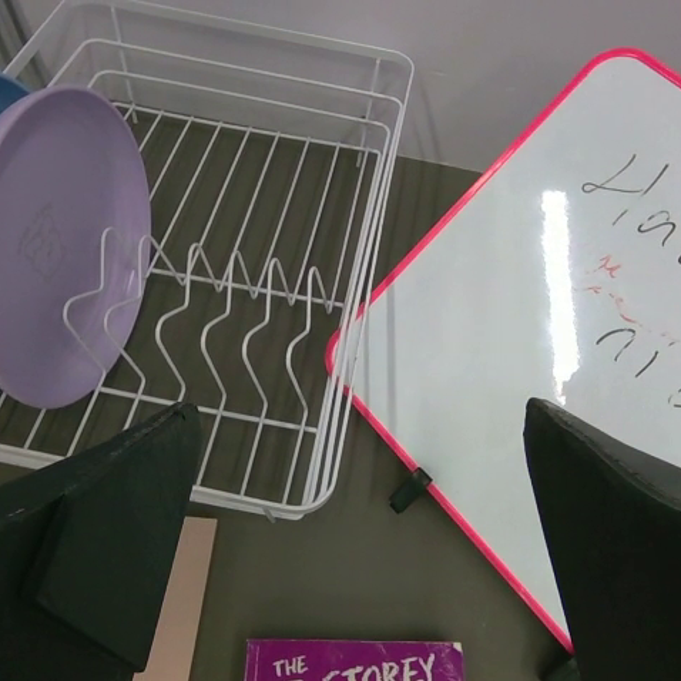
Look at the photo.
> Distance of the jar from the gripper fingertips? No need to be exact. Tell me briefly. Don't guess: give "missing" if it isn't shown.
missing
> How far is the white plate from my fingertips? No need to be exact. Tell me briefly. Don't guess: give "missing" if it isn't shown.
missing
